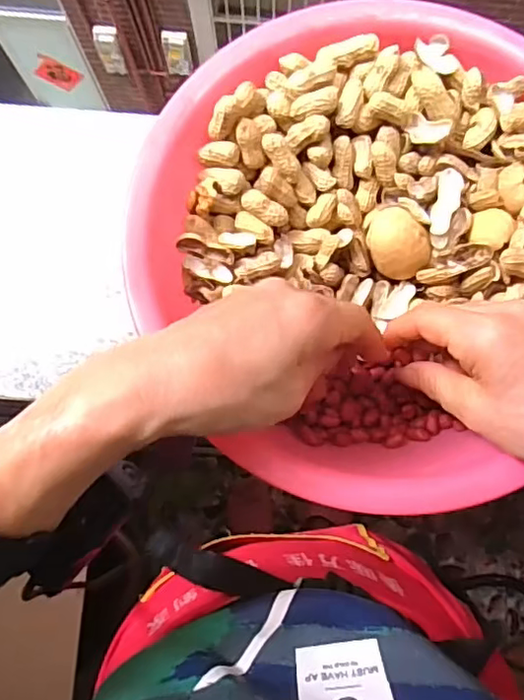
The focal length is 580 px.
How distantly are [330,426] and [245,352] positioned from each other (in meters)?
0.112

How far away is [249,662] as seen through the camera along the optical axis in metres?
0.290

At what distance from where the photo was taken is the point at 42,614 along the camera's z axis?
31.98 inches

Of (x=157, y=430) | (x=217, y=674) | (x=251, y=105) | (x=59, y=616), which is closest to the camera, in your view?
(x=157, y=430)

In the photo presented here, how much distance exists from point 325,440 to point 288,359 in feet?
0.317

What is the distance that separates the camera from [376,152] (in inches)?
12.67

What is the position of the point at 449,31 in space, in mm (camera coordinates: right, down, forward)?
(102, -172, 319)

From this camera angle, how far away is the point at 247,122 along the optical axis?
31.6cm

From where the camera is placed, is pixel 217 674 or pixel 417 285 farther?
pixel 417 285

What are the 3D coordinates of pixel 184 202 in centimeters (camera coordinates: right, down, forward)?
(-4.2, -8.0, 32.6)

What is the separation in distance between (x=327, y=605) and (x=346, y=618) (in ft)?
0.048

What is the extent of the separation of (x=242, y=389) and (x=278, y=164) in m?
0.149

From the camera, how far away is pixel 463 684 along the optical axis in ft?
0.824

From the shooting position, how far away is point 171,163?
0.315 meters

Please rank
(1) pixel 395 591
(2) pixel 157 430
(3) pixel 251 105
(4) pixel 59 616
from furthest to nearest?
1. (4) pixel 59 616
2. (1) pixel 395 591
3. (3) pixel 251 105
4. (2) pixel 157 430

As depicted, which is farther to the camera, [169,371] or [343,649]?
[343,649]

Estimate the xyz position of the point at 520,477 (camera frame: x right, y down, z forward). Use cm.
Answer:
(12.6, 6.2, 27.3)

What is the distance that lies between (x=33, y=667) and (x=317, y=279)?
72.9 centimetres

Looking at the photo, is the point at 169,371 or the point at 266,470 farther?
the point at 266,470

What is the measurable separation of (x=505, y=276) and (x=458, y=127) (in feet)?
0.298

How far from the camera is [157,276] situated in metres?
0.303

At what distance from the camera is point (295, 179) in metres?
0.327

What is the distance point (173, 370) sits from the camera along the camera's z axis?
0.222 meters
